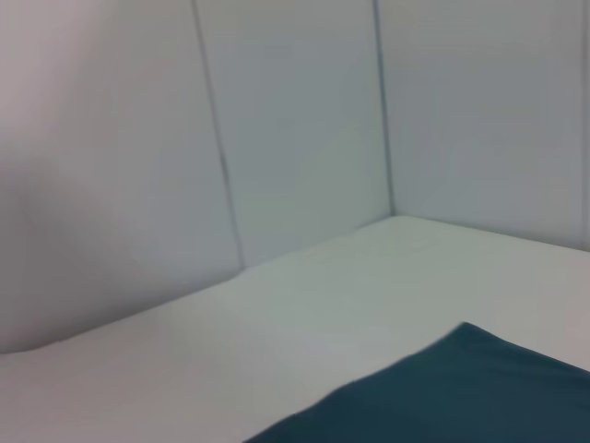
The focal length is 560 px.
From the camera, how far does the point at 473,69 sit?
968 mm

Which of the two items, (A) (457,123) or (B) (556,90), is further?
(A) (457,123)

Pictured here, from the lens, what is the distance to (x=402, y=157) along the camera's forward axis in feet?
3.739

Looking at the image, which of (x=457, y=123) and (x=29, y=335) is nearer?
(x=29, y=335)

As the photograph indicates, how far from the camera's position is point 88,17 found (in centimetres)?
77.2

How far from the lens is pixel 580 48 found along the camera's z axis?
823mm

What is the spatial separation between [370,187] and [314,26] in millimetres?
333

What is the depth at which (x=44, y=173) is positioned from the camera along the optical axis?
768mm

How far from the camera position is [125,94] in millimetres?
816

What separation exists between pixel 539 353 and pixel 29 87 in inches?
27.58

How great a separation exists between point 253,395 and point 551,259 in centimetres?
52.5

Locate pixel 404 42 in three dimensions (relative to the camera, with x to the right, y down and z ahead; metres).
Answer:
(0.216, -0.344, 1.064)

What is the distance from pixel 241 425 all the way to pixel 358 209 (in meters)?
0.641

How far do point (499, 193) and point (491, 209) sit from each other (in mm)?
34

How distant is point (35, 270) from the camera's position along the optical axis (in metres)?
0.779

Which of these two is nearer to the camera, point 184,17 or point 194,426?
point 194,426

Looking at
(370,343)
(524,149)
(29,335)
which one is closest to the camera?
(370,343)

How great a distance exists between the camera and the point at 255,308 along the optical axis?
0.818m

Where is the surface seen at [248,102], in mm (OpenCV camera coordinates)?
(-68, -206, 941)

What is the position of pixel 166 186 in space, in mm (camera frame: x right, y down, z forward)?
(-190, -60, 871)

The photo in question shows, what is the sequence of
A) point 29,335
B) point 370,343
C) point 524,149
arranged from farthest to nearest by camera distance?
point 524,149 → point 29,335 → point 370,343

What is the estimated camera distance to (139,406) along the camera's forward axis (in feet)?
2.016

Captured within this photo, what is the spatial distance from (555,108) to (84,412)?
30.92 inches
